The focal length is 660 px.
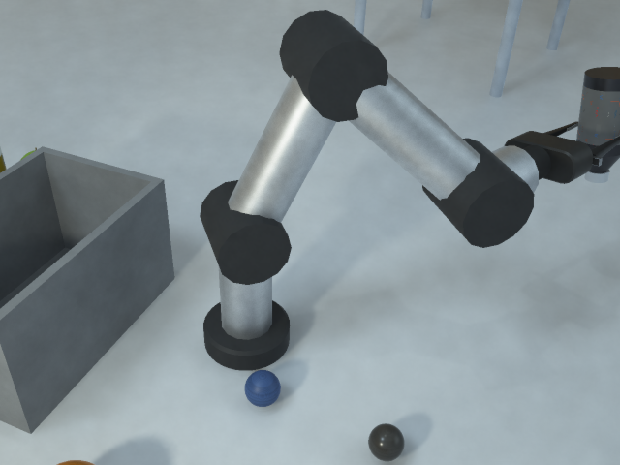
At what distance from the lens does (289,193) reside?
0.72 meters

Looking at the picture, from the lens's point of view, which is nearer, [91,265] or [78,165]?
[91,265]

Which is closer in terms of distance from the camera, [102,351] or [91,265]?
[91,265]

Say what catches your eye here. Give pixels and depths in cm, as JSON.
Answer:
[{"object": "ball", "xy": [263, 388], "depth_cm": 76.2}, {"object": "bottle", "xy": [605, 113], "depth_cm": 83.4}]

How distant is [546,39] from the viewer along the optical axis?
6.055 feet

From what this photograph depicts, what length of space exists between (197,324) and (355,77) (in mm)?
420

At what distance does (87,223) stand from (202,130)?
0.44 m

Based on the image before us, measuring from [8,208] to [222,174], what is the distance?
41.3 cm

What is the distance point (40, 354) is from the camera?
0.72m

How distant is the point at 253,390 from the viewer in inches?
30.08

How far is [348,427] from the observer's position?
30.26 inches

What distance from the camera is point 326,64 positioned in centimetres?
62.9

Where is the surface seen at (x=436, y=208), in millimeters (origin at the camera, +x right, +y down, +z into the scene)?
(218, -41, 1143)

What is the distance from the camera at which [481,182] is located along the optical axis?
675 millimetres

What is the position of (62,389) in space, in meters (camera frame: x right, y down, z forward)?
(-0.292, 0.186, 0.779)

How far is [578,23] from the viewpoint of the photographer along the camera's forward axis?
1962 mm

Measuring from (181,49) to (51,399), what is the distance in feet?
3.73
